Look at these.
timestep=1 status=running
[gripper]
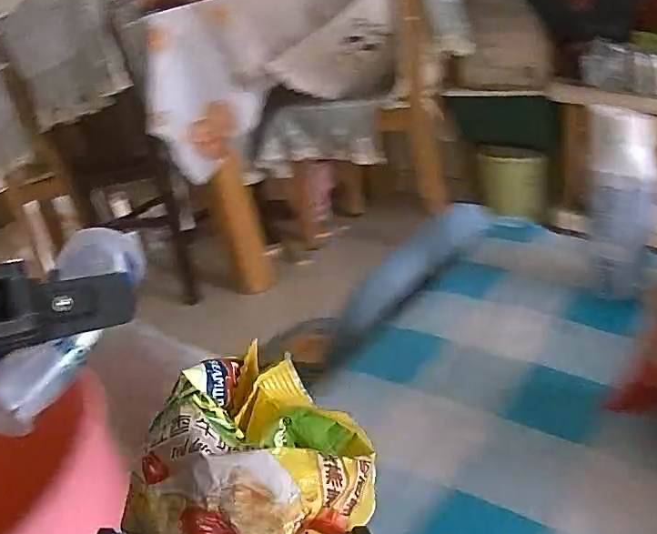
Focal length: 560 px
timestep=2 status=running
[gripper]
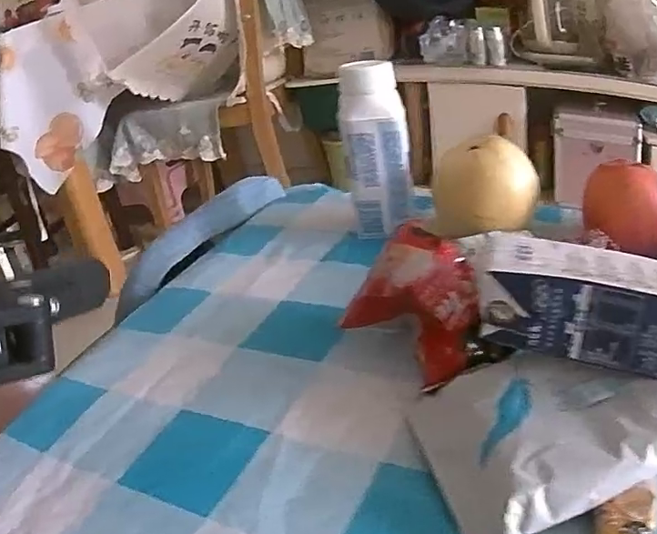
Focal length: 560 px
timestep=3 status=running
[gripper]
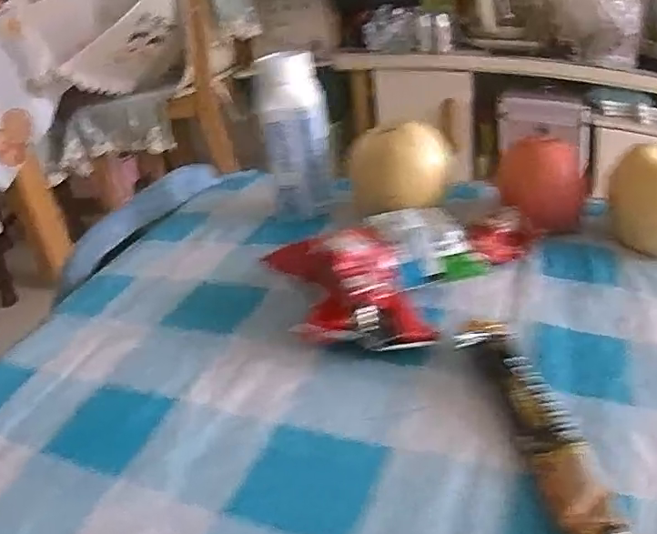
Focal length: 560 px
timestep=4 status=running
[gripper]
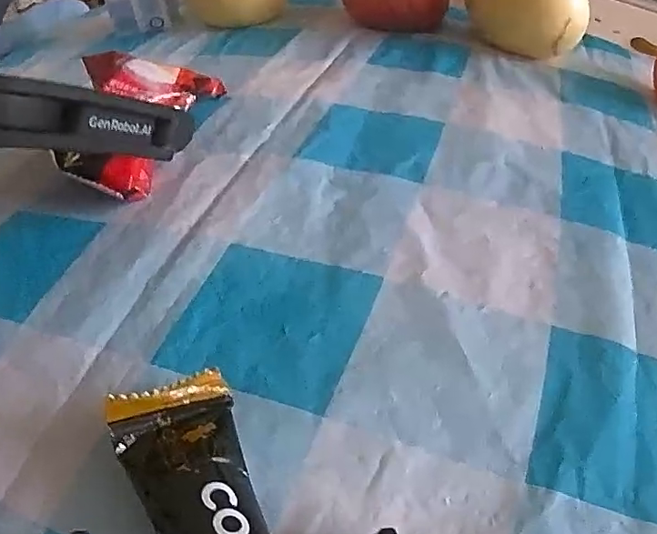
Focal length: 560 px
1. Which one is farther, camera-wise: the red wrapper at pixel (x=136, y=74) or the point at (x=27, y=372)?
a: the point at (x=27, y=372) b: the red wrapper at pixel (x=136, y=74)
b
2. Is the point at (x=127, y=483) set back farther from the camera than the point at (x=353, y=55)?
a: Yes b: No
b
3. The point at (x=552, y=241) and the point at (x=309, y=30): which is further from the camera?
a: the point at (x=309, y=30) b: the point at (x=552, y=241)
a
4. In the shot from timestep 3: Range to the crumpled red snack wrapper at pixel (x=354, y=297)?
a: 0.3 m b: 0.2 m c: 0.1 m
a
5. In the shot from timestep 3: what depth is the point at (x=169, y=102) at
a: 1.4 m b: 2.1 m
a
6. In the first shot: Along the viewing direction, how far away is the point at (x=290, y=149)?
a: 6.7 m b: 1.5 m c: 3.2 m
b
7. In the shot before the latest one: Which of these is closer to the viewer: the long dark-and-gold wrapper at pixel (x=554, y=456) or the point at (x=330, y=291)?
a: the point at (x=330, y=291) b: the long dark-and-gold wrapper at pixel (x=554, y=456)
b
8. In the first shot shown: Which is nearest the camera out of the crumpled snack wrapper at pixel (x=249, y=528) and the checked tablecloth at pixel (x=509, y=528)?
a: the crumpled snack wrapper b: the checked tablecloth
a
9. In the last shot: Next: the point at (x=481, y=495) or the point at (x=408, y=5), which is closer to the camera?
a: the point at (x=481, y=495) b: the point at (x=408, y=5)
a
